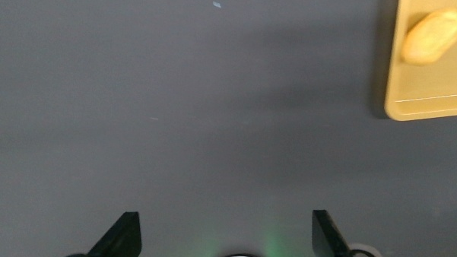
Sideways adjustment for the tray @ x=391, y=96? 25.1 cm right, more or less.
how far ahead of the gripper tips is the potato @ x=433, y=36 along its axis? Roughly 25.9 cm ahead of the tips.
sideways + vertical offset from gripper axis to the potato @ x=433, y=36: The gripper should go 27.2 cm right and 15.6 cm up.
